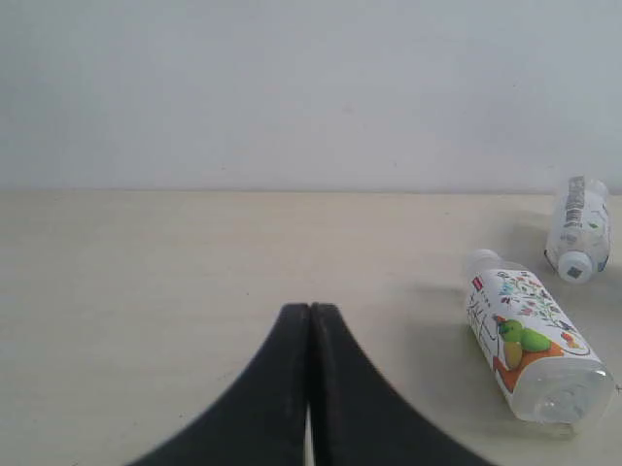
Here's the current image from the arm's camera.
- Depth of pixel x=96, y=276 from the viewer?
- 49.3 centimetres.
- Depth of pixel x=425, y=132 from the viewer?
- 69.5 centimetres.
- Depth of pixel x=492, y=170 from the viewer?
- 73.7 centimetres.
